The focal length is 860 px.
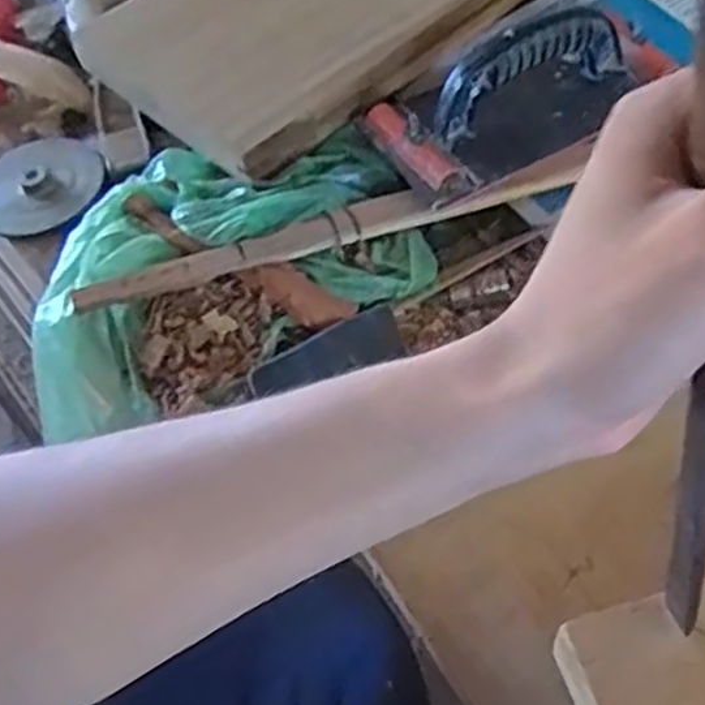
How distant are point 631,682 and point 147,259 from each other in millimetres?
377

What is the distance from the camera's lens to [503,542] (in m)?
0.435

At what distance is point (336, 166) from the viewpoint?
585 mm

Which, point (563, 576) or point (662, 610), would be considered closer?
point (662, 610)

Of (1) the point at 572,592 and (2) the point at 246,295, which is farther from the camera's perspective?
(2) the point at 246,295

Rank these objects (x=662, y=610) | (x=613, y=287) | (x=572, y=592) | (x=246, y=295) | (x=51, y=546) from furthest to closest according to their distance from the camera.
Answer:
1. (x=246, y=295)
2. (x=572, y=592)
3. (x=662, y=610)
4. (x=51, y=546)
5. (x=613, y=287)

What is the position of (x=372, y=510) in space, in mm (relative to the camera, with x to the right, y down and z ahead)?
(6, 47, 255)

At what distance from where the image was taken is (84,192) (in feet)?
2.152

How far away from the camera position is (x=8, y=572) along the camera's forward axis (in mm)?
283

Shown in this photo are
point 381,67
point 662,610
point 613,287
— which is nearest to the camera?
point 613,287

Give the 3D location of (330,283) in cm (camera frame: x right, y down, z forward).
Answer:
(-1.3, -4.3, 54.7)

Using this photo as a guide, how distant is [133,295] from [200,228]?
2.28 inches

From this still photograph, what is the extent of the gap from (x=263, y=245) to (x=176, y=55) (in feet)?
0.630

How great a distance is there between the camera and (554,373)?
0.212m

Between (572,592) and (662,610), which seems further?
(572,592)

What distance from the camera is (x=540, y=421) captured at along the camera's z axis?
0.222m

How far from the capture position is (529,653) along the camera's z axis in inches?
16.04

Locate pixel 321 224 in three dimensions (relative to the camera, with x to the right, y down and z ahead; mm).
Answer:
(-19, -81, 555)

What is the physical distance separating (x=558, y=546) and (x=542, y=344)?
9.82 inches

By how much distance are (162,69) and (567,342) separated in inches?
20.88

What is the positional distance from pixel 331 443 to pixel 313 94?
0.401 meters

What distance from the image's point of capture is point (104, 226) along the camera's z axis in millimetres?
585

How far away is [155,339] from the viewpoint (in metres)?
0.539
